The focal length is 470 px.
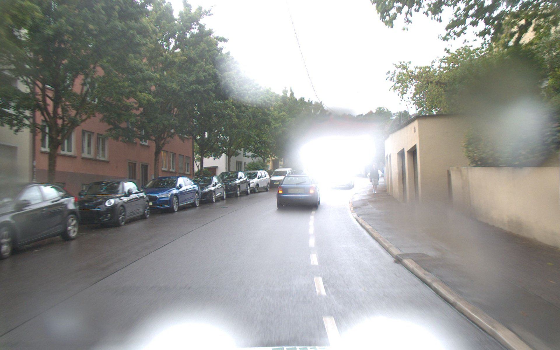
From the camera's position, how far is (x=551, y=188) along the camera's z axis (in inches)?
329

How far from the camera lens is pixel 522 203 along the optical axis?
9.67 metres

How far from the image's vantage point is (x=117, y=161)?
2807 centimetres

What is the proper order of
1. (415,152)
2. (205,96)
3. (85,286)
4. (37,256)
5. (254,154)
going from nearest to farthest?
(85,286) → (37,256) → (415,152) → (205,96) → (254,154)

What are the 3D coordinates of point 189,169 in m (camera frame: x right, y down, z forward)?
(-8.09, -0.20, 39.86)

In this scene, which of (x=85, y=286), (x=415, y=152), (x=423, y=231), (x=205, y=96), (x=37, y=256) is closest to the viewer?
(x=85, y=286)

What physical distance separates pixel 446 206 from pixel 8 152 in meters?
17.5

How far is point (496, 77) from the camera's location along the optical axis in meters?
11.2

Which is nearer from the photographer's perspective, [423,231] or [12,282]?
[12,282]

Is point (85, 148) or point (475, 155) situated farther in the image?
point (85, 148)

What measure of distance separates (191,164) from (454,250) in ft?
109

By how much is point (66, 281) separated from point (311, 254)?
433 cm

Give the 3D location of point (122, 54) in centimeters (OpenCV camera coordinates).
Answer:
(-531, -368, 1537)

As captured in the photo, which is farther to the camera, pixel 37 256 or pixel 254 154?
pixel 254 154

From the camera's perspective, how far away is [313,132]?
62146mm

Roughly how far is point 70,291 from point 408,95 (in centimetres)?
2126

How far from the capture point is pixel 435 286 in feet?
20.7

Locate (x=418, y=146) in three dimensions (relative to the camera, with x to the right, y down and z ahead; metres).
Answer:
(4.79, -0.86, 16.80)

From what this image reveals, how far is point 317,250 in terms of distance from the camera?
9487 mm

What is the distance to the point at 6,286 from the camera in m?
6.59

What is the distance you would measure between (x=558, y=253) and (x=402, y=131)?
13392 mm

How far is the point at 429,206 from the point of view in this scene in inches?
648

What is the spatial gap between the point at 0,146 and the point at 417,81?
62.8ft
